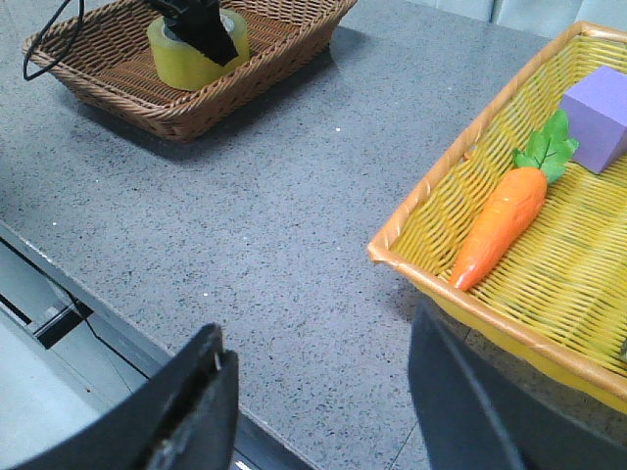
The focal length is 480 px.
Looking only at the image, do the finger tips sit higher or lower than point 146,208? Lower
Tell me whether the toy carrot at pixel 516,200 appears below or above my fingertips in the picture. Above
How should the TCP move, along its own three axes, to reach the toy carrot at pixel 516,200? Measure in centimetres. 15.6 to the right, then 4.5 down, then 26.4 forward
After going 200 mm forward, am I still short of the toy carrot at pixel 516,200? Yes
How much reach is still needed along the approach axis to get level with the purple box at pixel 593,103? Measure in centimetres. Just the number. 32.7
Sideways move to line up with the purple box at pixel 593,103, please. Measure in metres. 0.235 to the right
